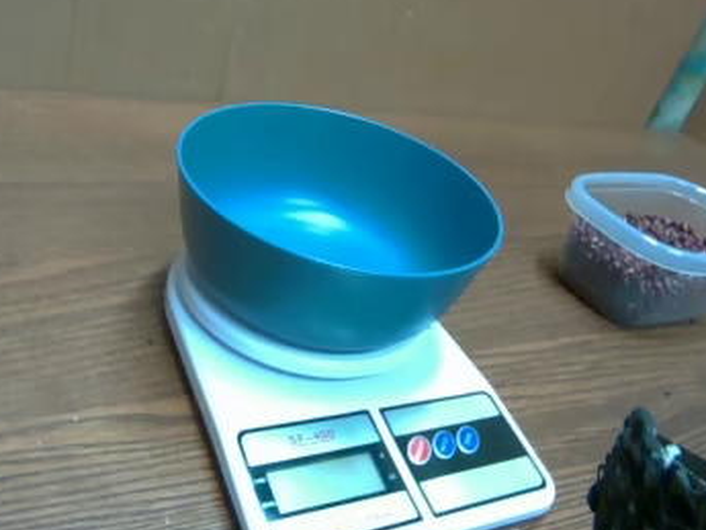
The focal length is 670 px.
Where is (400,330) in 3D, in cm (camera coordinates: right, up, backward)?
(2.1, -3.0, -31.5)

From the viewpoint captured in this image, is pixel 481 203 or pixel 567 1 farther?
pixel 567 1

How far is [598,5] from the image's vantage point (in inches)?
32.59

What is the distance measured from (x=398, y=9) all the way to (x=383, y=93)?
0.094 meters

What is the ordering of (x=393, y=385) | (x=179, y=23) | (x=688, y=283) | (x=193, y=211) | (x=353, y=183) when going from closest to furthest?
(x=193, y=211) < (x=393, y=385) < (x=353, y=183) < (x=688, y=283) < (x=179, y=23)

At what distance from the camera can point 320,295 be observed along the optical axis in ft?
0.925

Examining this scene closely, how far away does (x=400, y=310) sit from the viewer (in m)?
0.296

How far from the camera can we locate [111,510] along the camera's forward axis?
10.37 inches

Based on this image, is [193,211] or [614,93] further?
[614,93]

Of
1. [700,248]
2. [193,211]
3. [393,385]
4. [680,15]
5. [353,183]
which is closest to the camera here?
[193,211]

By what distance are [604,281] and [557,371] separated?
9.7 cm

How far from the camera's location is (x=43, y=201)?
1.380 ft

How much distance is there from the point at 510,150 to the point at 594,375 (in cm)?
37.7

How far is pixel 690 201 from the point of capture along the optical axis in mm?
574

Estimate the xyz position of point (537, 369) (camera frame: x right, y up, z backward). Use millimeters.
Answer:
(113, -64, -426)

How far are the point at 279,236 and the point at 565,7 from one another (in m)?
0.587

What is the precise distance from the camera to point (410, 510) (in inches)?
11.43

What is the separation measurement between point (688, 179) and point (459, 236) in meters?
0.612

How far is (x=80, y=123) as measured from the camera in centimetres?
52.5

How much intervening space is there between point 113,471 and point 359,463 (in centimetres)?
10.5

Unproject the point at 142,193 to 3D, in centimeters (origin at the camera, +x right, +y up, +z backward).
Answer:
(-15.1, 5.1, -46.4)

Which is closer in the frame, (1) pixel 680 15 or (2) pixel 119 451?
(2) pixel 119 451

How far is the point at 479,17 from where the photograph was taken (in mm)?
752
